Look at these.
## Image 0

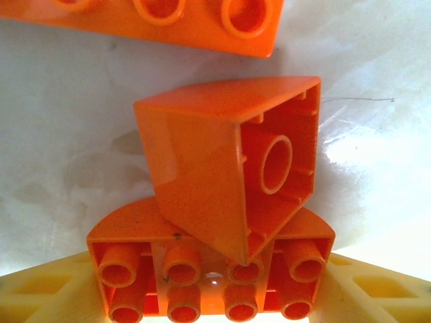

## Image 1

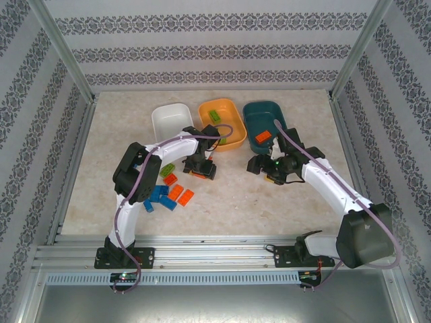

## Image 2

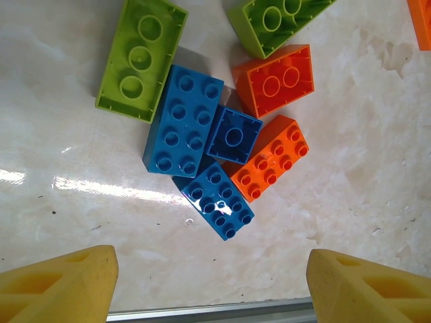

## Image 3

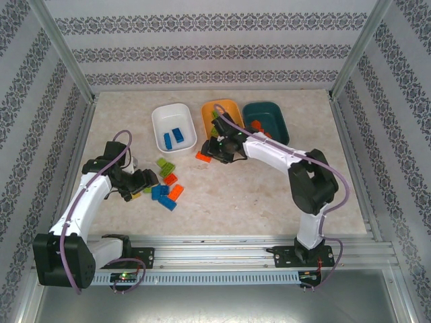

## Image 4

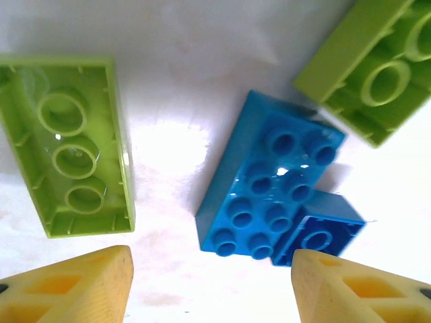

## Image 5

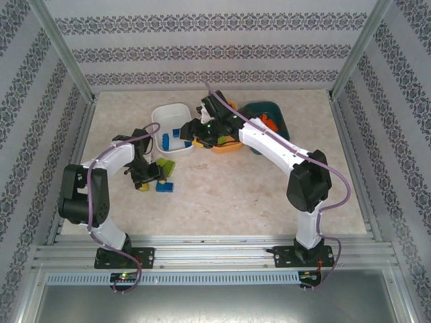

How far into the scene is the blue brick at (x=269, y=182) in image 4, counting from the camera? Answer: 9.4 centimetres
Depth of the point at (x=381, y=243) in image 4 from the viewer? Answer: 16.3 centimetres
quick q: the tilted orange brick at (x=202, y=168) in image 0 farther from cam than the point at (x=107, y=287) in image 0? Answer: no
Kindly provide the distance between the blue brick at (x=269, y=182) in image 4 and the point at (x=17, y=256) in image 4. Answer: 11.7 centimetres
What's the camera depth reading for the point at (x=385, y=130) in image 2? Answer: 26.9 centimetres
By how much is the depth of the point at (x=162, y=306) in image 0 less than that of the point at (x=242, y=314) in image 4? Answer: 10.5 centimetres
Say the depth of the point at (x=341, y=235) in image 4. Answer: 11.5 centimetres
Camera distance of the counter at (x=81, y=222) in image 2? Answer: 17.3 centimetres
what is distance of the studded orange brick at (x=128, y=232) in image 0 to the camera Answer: 6.8 centimetres
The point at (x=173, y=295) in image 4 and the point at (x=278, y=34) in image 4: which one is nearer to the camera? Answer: the point at (x=278, y=34) in image 4
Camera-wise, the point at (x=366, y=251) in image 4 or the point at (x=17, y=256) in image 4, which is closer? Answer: the point at (x=17, y=256) in image 4
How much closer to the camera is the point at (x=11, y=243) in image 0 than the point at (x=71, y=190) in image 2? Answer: 7.5 centimetres
